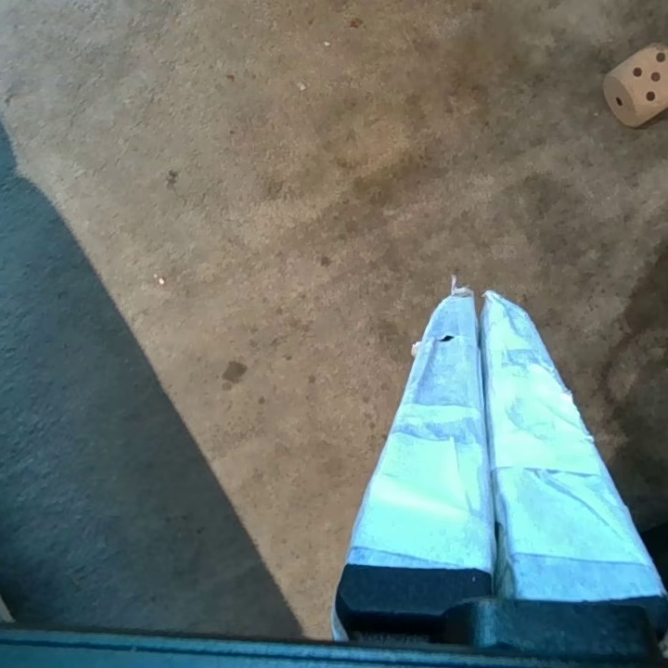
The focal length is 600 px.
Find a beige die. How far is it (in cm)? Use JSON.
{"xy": [646, 83], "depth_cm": 48.4}
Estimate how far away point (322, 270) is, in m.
0.57
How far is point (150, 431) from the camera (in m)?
0.60
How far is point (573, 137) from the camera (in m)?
0.54
